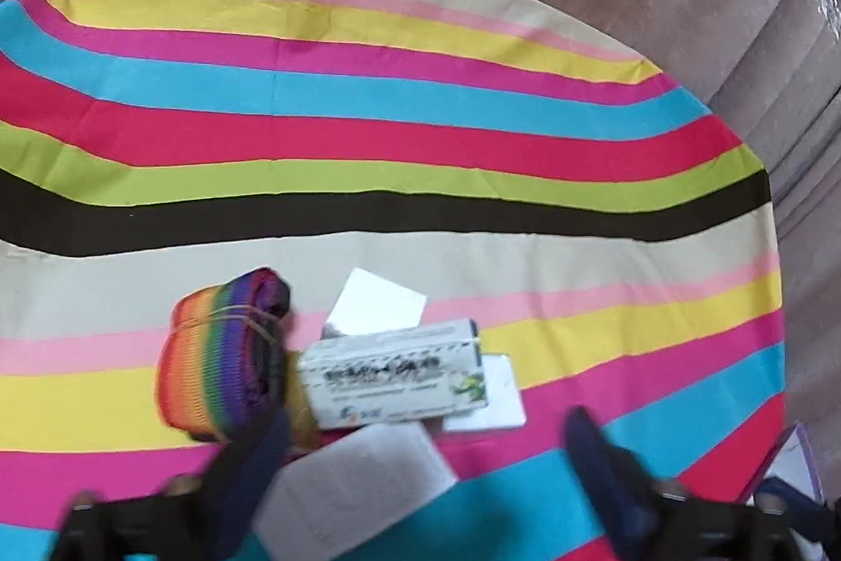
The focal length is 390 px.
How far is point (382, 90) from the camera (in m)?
0.358
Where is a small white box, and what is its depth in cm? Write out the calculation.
Location: (426, 370)
Edge pixels: (305, 388), (481, 363)
Size in pixels = √((481 − 305)² + (388 − 363)²) = 178 px
True size ≈ 7.1 cm
Depth = focal length × true size / size in pixels = 390 × 7.1 / 178 = 15.6 cm
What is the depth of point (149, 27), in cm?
23.1
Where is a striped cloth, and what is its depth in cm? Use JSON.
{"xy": [147, 129], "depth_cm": 23.2}
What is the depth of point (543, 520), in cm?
18.8
